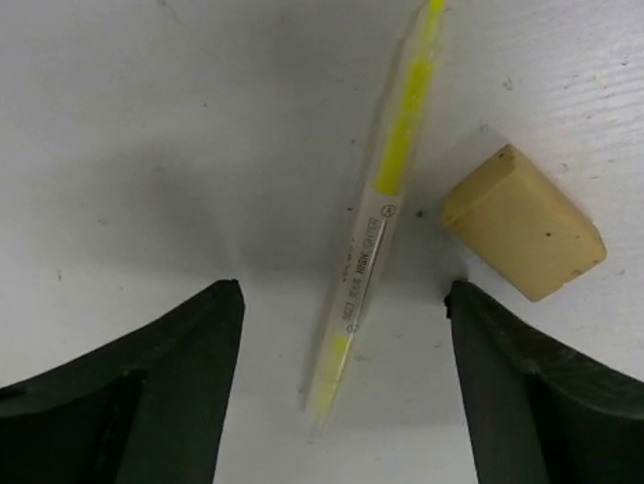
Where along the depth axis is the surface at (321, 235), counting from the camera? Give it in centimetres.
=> 14.4 cm.
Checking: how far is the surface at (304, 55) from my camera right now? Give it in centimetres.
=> 11.6 cm, roughly.
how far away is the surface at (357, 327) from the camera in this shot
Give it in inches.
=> Roughly 6.4 in.
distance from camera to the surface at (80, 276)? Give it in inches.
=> Roughly 6.7 in.
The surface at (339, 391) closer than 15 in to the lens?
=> yes
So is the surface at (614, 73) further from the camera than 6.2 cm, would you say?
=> yes
